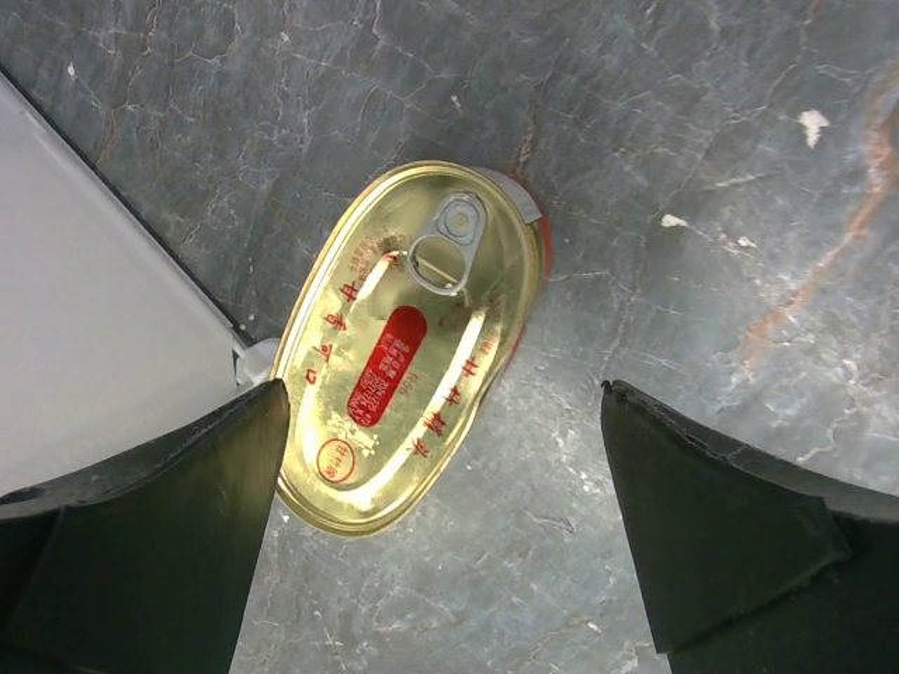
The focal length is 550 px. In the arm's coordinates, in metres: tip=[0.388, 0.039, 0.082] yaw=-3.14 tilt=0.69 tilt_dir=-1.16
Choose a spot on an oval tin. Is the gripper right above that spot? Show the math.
Oval tin: pixel (388, 364)
Spot straight below the gripper: (473, 366)
Error right in the picture ≈ -0.031 m
Error up in the picture ≈ -0.002 m
Picture right, in the arm's axes = (cos(yaw), sin(yaw)) = (cos(-3.14), sin(-3.14)) = (-1.000, -0.002)
Picture up, in the arm's axes = (-sin(yaw), cos(yaw)) = (0.002, -1.000)
Move = error right * picture right + error up * picture up = -0.031 * (-1.000, -0.002) + (-0.002) * (0.002, -1.000) = (0.031, 0.002) m
Goal = tip + move = (0.388, 0.039) + (0.031, 0.002) = (0.419, 0.041) m
Distance to move = sqrt(0.031^2 + 0.002^2) = 0.031 m
Lined up (within 0.02 m)? 0.031 >= 0.02, so no
